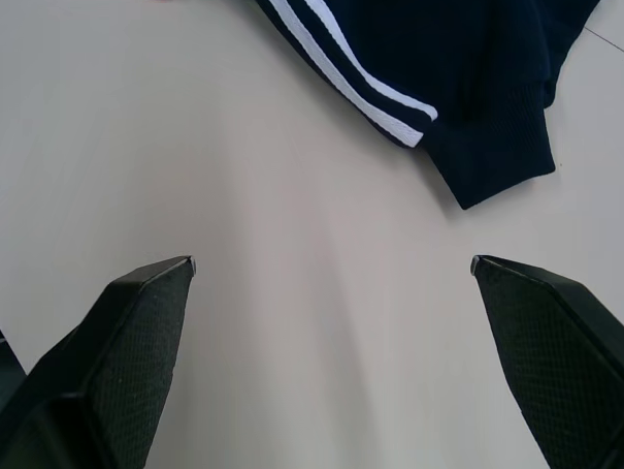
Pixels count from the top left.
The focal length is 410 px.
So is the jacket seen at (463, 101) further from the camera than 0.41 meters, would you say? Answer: no
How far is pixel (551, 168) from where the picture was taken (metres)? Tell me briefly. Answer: 0.207 meters or so.
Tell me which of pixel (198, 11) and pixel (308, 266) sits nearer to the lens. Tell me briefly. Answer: Should be pixel (308, 266).
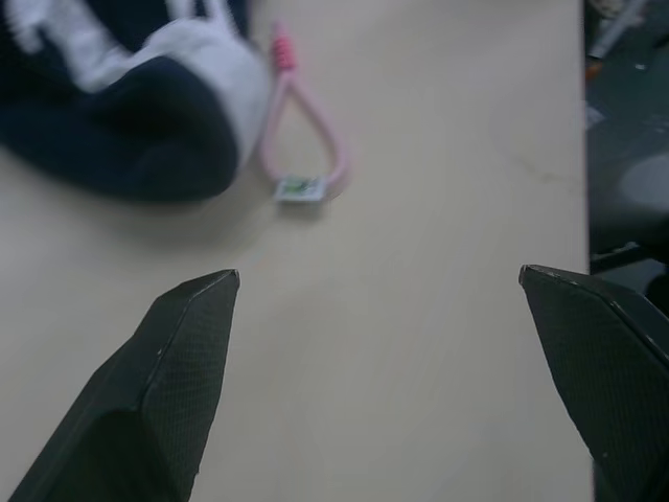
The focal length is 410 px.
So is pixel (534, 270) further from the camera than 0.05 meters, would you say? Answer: yes
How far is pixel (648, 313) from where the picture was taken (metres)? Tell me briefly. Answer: 0.068 meters or so.
